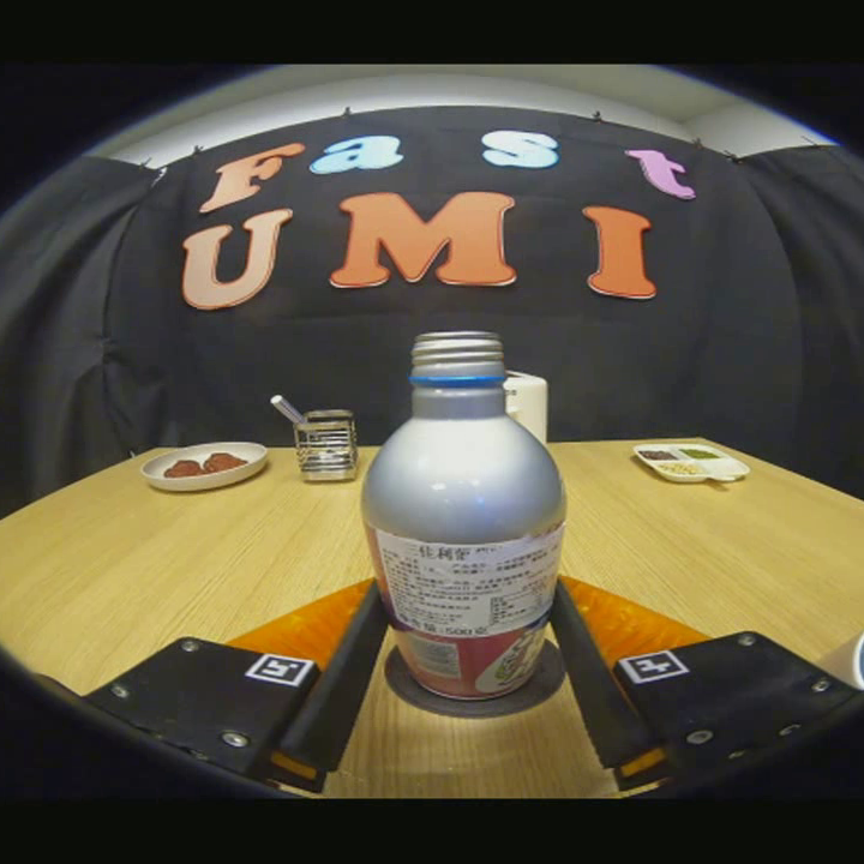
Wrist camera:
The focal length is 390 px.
Given a maximum jaw aperture of 3 cm, is the silver bottle too wide to be grasped between the jaws? Return JSON.

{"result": true}

So if the silver bottle at [465, 484] were to go to where the dark round coaster at [449, 706] is, what's that move in the camera's left/right, up/down and forward/back? Give it in cm. Positive means right and down and forward. Return JSON.

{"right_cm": 0, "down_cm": 12, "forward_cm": 4}

